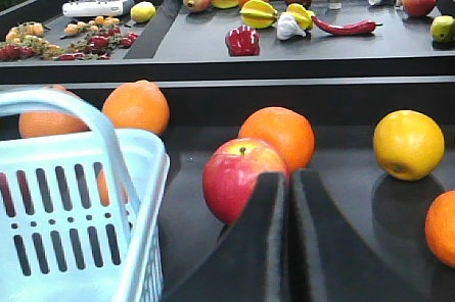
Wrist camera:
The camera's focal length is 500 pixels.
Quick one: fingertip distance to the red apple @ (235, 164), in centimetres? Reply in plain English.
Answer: Straight-line range from the fingertips to the red apple @ (235, 164): 42.6 centimetres.
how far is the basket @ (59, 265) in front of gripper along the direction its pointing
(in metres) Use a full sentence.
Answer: Along the gripper's pointing direction, the basket @ (59, 265) lies ahead of the fingertips by 0.288 metres.
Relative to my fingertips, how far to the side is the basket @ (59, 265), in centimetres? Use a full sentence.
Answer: The horizontal offset in the image from the tool tip to the basket @ (59, 265) is 22.1 centimetres to the left.
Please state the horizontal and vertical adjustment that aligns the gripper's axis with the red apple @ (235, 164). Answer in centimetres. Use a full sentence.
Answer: The gripper should go 5.9 centimetres to the left and 20.3 centimetres down.
